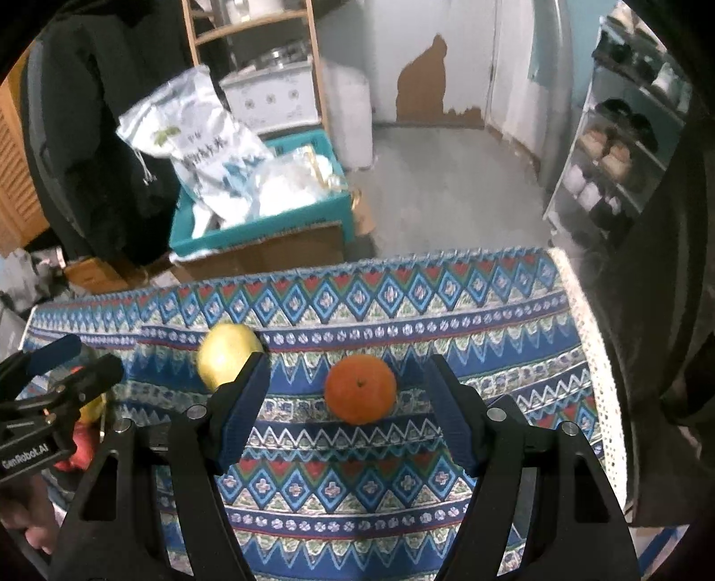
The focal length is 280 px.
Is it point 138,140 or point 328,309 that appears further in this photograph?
point 138,140

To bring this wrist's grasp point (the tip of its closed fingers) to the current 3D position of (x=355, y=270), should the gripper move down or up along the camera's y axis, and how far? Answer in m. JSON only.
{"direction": "up", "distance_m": 0.058}

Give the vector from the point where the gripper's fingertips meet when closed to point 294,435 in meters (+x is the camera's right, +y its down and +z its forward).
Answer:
(-0.053, 0.112, 0.119)

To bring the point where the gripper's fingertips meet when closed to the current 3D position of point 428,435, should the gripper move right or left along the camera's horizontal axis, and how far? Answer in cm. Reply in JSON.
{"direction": "right", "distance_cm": 8.1}

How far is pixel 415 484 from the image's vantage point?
0.691 feet

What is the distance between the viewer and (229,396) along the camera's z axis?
0.269 feet

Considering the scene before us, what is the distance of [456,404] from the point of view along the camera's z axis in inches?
3.07

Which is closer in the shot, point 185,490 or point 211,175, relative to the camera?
point 185,490

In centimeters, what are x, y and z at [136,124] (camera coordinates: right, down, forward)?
(-37.9, -29.9, 32.3)

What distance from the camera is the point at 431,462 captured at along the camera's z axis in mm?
222

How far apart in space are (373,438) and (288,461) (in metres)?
0.089

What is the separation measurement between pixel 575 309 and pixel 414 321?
21.9 centimetres

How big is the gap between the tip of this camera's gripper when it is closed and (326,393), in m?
0.123

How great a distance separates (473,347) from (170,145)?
1.873 feet

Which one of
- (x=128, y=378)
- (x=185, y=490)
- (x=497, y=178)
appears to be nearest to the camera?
(x=185, y=490)

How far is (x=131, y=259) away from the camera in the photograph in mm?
740

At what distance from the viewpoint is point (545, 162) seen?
0.922m

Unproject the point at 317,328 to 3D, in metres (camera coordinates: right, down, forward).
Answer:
(-0.032, 0.044, 0.302)

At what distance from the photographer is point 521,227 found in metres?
0.873

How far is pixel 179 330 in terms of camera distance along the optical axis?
0.304m

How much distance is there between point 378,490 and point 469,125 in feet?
5.931

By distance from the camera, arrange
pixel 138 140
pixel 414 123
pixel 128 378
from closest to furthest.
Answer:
pixel 128 378 < pixel 138 140 < pixel 414 123

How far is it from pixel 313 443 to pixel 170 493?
17.9 cm

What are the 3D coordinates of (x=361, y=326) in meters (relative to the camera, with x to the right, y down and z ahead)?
(0.017, 0.040, 0.301)

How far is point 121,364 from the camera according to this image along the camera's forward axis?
0.122 meters

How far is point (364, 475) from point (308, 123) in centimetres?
70.2
